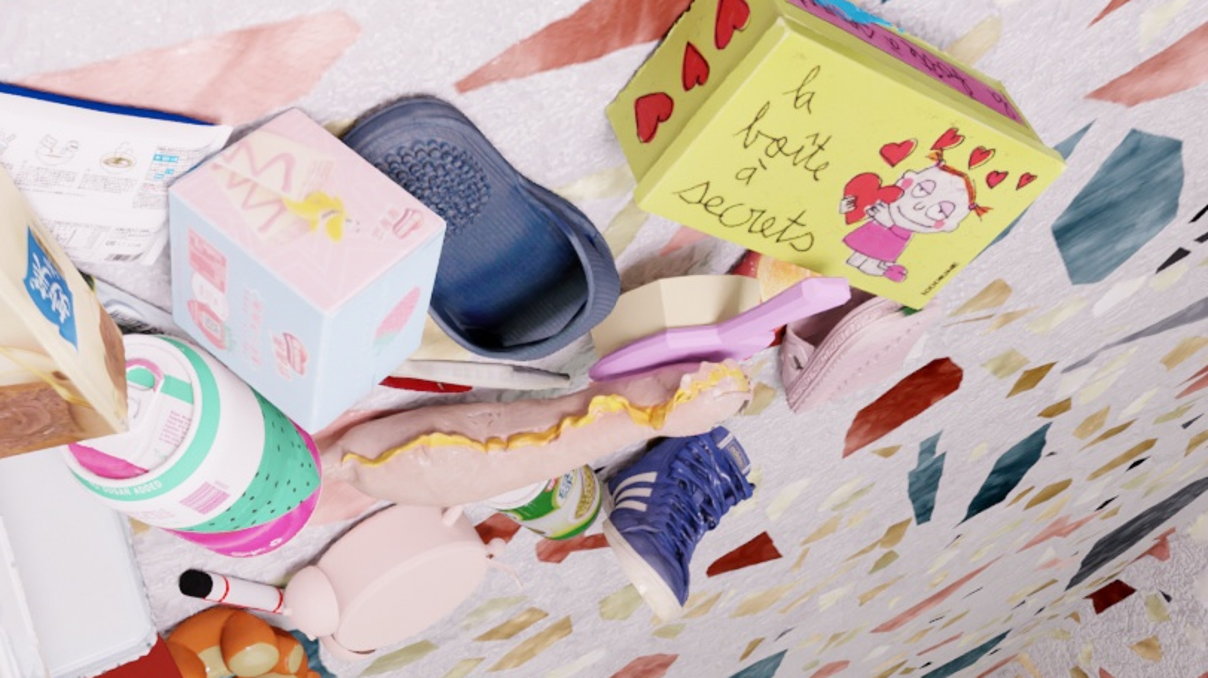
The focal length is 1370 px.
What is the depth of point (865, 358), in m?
1.000
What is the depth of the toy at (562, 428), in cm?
84.3
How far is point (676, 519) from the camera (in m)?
1.000
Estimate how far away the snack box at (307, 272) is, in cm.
61.6
